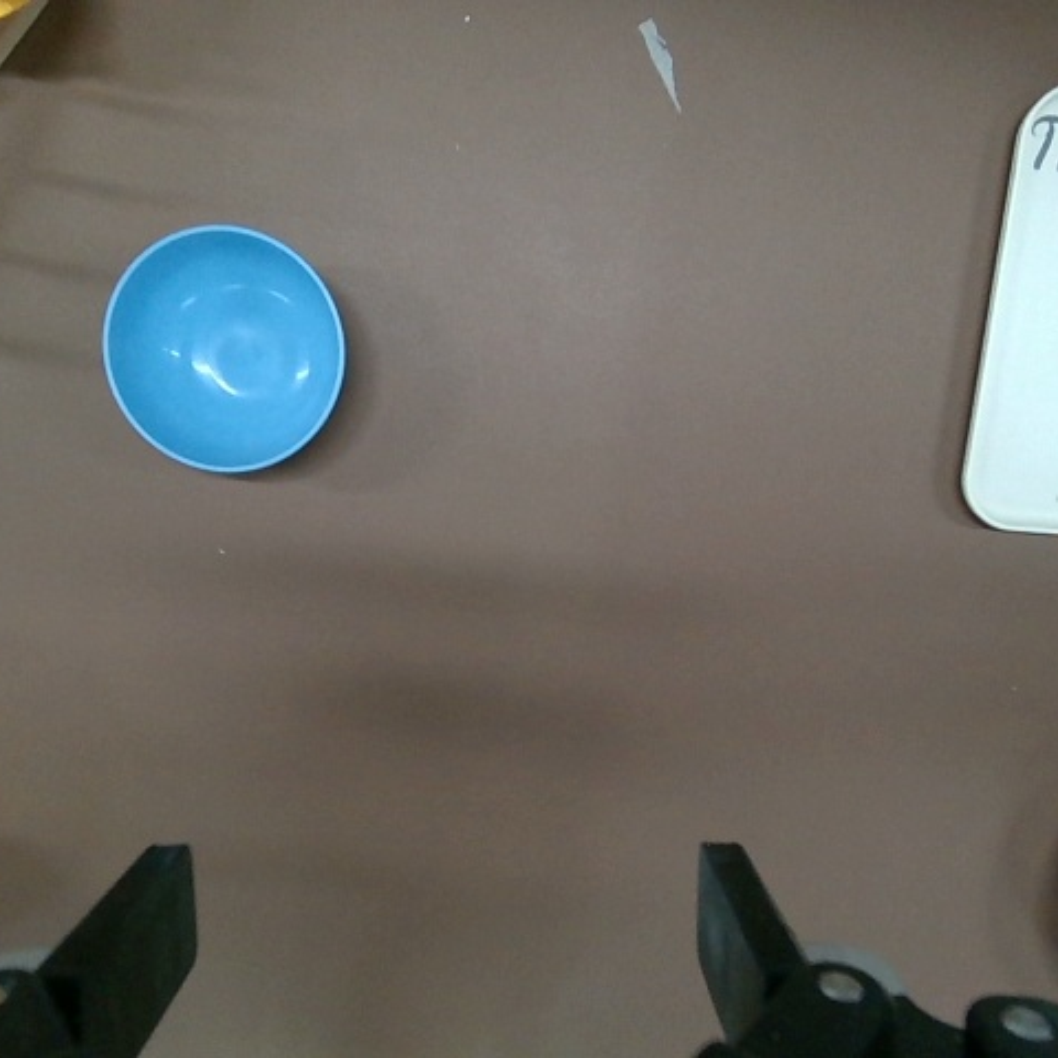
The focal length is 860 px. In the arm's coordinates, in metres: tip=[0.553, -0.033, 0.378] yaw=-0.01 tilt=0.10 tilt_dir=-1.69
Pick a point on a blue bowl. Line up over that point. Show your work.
Blue bowl: pixel (223, 331)
Going straight down, the gripper lands at: (493, 522)
Error right in the image: about -0.157 m
Error up in the image: about 0.119 m
Image right, in the arm's axes = (cos(yaw), sin(yaw)) = (cos(-0.01), sin(-0.01)) = (1.000, -0.010)
Image up, in the arm's axes = (-sin(yaw), cos(yaw)) = (0.010, 1.000)
Move = error right * image right + error up * image up = -0.157 * (1.000, -0.010) + 0.119 * (0.010, 1.000) = (-0.156, 0.121) m
Goal = tip + move = (0.553, -0.033) + (-0.156, 0.121) = (0.397, 0.088) m
Distance to move = sqrt((-0.156)^2 + 0.121^2) = 0.197 m
Lined up to begin with (within 0.02 m)? 0.197 >= 0.02, so no
